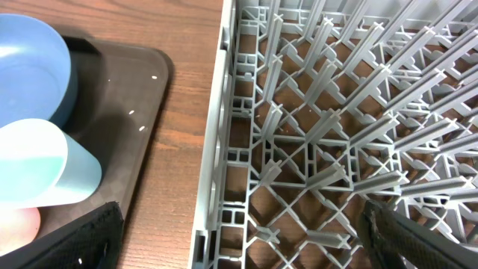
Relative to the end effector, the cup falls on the left.
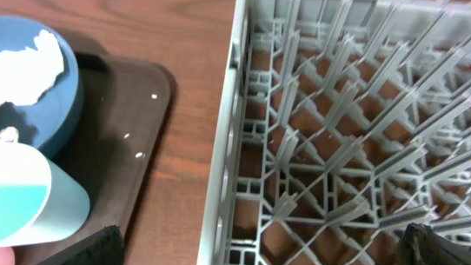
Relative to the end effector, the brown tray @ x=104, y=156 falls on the left.
